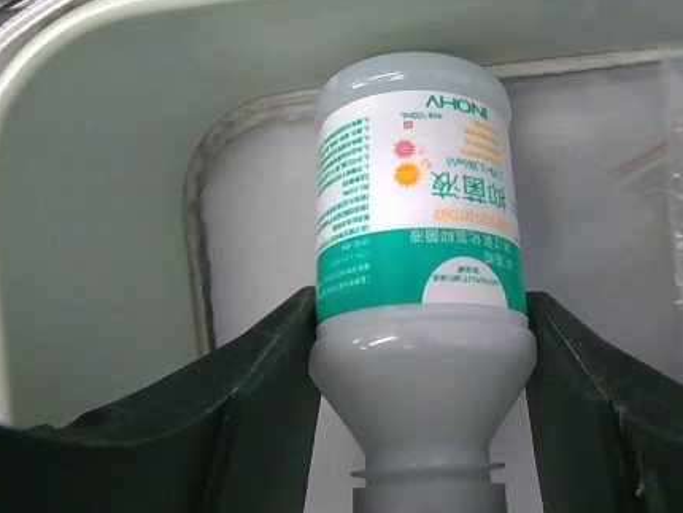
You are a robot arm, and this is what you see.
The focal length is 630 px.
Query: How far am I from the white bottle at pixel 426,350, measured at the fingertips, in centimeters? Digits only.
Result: 4.3
